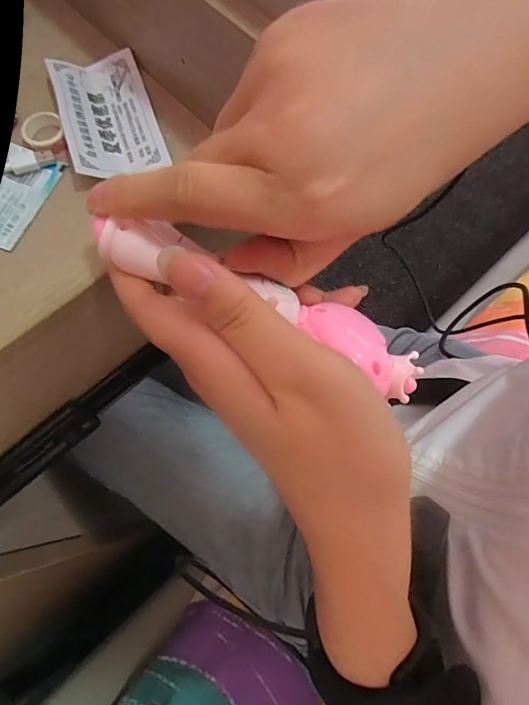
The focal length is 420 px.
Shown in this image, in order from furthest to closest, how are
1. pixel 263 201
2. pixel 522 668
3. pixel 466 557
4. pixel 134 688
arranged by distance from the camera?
1. pixel 134 688
2. pixel 466 557
3. pixel 522 668
4. pixel 263 201

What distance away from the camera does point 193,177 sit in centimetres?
12.2

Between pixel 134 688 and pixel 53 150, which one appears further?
pixel 134 688

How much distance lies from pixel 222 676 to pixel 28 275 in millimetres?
403

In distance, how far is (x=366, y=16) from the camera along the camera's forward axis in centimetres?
12.1

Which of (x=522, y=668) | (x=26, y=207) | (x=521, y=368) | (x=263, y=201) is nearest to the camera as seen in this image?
(x=263, y=201)

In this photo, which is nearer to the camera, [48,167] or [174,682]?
[48,167]

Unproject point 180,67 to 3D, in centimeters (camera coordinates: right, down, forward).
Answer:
(-5.8, -19.8, 28.9)

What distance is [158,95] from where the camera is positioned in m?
0.320

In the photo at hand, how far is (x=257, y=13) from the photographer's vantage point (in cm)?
22.8

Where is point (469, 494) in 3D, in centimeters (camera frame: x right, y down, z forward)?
(11.0, 7.6, 22.3)

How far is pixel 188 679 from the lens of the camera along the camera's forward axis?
15.95 inches

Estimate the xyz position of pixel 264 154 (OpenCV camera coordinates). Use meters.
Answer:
(0.000, -0.055, 0.116)

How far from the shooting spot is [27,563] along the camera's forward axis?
0.307m

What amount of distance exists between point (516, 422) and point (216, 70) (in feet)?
0.897

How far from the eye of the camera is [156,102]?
0.320m

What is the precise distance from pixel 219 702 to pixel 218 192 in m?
0.460

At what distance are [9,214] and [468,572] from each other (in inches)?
13.48

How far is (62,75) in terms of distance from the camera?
0.309m

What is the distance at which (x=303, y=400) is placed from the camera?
0.118 metres

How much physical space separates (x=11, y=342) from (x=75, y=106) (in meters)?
0.229

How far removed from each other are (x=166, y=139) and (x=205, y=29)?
0.264 ft

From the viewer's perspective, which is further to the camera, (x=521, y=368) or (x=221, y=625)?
(x=221, y=625)
